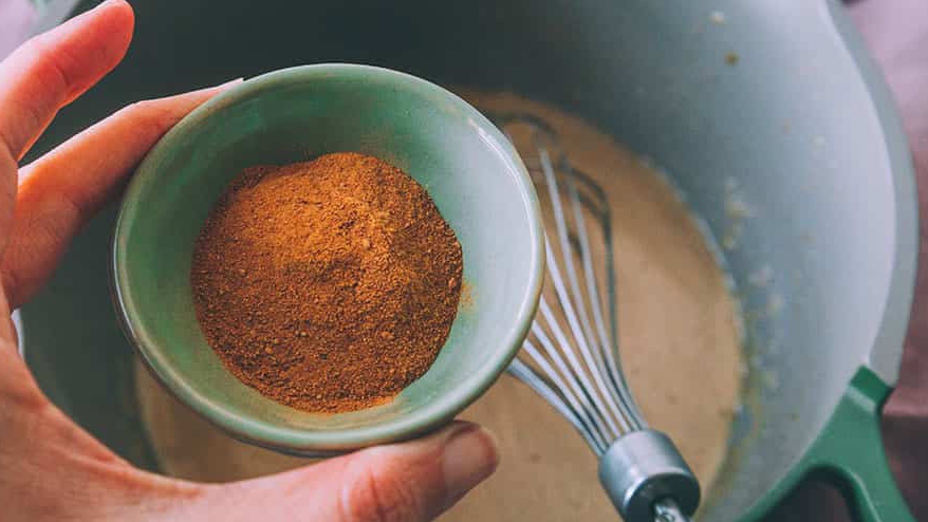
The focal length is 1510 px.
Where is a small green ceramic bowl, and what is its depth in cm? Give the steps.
Pixel: (311, 132)
Endpoints: (113, 262), (539, 220)
Apparent size = sqrt((539 - 113)**2 + (262 - 220)**2) = 428 px
Physical size ~ 9.8 cm
Depth = focal length * physical size / apparent size = 1510 * 9.8 / 428 = 34.6 cm
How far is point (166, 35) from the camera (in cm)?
45.9
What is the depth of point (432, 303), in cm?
34.2
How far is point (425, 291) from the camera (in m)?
0.340
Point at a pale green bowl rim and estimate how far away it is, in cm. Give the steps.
Pixel: (375, 428)
Endpoints: (113, 283), (543, 261)
Apparent size = sqrt((543 - 113)**2 + (283 - 261)**2) = 431 px
Physical size ~ 9.2 cm
Depth = focal length * physical size / apparent size = 1510 * 9.2 / 431 = 32.2 cm
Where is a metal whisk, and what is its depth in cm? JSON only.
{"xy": [597, 366], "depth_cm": 42.3}
